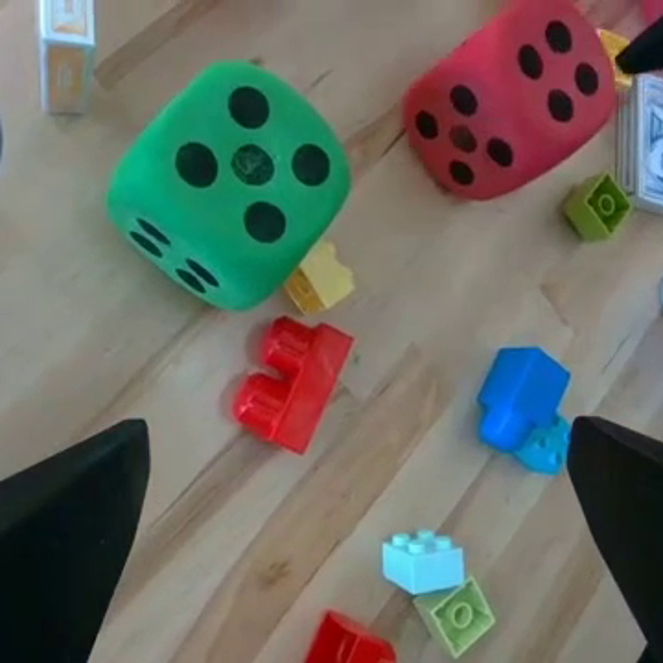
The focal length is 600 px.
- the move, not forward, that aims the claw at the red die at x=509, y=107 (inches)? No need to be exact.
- right by 3 inches, up by 2 inches
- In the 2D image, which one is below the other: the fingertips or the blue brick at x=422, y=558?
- the blue brick at x=422, y=558
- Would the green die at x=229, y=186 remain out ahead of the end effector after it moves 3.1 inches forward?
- yes
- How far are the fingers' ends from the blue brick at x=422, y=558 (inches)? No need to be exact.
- about 9 inches
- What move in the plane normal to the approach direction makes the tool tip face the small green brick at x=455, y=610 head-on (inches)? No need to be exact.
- right by 3 inches, down by 8 inches
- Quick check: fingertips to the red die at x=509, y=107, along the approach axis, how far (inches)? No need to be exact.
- about 9 inches
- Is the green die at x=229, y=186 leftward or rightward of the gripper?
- left
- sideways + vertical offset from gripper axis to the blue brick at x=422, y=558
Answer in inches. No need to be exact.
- right by 2 inches, down by 6 inches
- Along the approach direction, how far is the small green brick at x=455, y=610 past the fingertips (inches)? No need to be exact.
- about 6 inches
